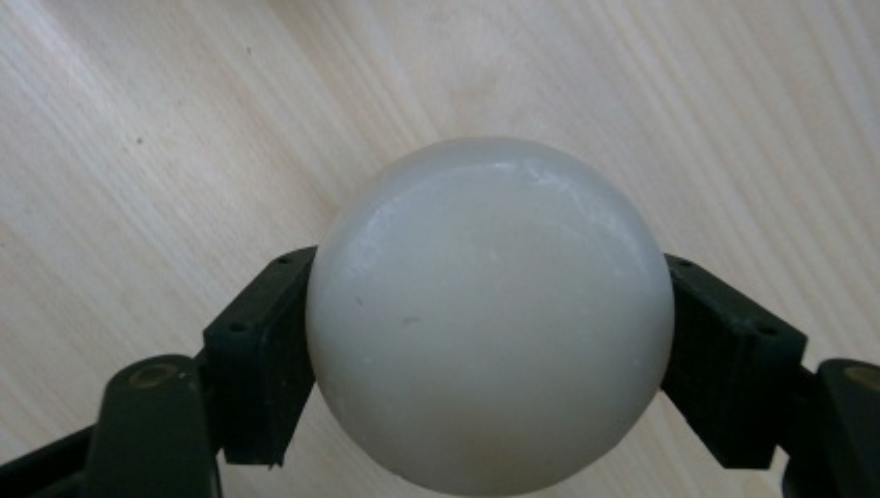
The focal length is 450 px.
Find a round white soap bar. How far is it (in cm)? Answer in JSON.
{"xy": [490, 306], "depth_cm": 6.5}
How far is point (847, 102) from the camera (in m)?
0.165
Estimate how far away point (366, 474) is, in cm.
15.8
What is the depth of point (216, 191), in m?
0.140
